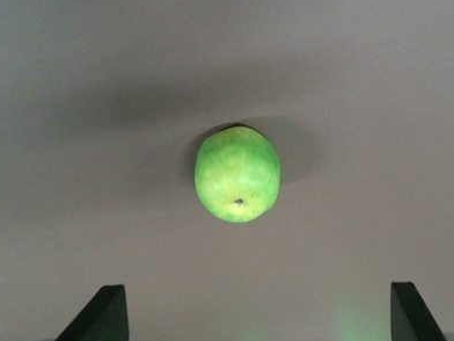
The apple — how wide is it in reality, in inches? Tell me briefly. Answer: The width of the apple is 3.1 in.
